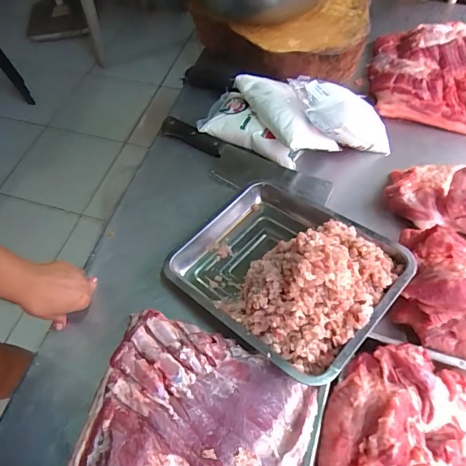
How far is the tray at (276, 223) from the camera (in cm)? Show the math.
Endpoints: (216, 214), (372, 332)
True size ≈ 28.9 cm
Size in pixels = sqrt((372 - 216)^2 + (332 - 214)^2) = 196 px
Focal length ≈ 400 px
Depth = focal length * true size / size in pixels = 400 * 28.9 / 196 = 59.0 cm
